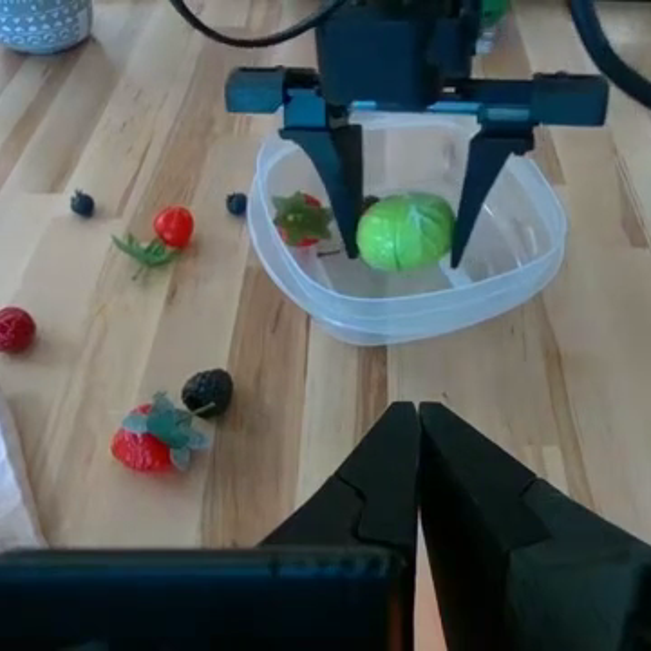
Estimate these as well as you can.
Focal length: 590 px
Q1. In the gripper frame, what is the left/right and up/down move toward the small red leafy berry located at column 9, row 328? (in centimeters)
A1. Left 20.7 centimetres; down 5.0 centimetres.

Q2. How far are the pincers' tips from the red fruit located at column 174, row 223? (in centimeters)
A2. 30.0 centimetres.

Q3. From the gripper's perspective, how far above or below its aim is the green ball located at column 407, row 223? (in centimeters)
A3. Up 0.7 centimetres.

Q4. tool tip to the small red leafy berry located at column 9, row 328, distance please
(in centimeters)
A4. 29.0 centimetres.

